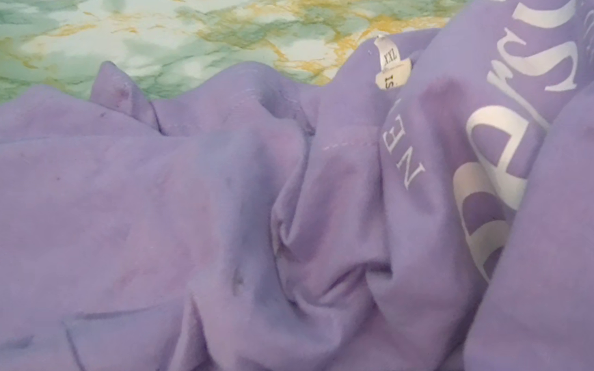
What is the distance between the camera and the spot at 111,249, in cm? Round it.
19 cm
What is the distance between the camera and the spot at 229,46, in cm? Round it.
29 cm
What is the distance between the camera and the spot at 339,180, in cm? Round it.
15 cm
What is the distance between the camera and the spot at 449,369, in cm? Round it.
14 cm
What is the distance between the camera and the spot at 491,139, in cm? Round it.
12 cm
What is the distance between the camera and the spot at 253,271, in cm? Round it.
14 cm
